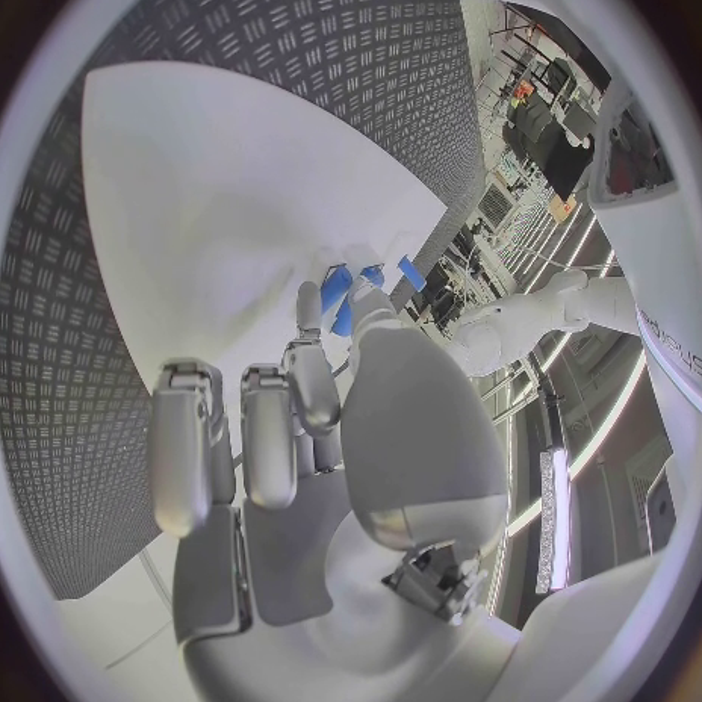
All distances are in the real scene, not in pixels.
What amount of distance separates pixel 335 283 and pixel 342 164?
0.072 m

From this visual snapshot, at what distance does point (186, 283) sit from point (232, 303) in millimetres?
31

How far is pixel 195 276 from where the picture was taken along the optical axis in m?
0.072

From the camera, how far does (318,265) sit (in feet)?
0.463

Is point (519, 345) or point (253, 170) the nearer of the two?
point (253, 170)

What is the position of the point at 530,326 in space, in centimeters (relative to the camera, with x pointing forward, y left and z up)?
(33.1, -37.6, 4.2)

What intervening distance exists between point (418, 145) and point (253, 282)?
14.9 centimetres

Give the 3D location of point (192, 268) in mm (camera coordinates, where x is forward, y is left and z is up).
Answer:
(69, 67, 28)

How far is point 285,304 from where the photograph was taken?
142 millimetres

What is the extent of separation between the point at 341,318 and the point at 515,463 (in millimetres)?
2654

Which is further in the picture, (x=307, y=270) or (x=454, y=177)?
(x=454, y=177)

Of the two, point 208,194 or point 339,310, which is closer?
point 208,194

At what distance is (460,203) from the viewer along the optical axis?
1.121ft

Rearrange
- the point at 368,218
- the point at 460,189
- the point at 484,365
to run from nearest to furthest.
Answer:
the point at 368,218
the point at 460,189
the point at 484,365

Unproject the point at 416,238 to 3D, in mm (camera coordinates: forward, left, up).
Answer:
(267, -94, 129)

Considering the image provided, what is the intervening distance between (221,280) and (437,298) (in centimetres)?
195.5

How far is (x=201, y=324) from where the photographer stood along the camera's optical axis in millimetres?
91

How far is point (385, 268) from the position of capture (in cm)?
24.9

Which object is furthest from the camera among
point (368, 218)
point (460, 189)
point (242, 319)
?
point (460, 189)

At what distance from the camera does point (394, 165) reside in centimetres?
12.4

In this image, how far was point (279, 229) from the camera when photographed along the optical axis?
0.094 meters

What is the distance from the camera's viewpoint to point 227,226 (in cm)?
7.1
